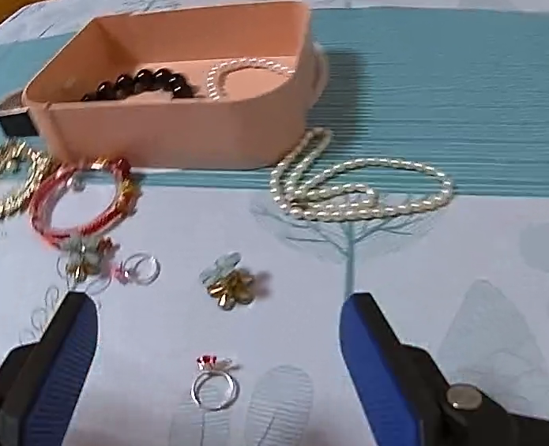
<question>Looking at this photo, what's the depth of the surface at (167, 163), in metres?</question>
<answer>About 0.27 m</answer>
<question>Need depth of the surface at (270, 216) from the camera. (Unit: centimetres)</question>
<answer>About 24 cm</answer>
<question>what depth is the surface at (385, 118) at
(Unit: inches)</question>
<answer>About 11 in</answer>
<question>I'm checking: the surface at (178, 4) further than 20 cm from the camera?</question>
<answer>Yes</answer>
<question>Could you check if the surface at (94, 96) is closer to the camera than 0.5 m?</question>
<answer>Yes</answer>
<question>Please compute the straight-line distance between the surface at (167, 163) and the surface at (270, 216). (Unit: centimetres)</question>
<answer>About 7 cm</answer>
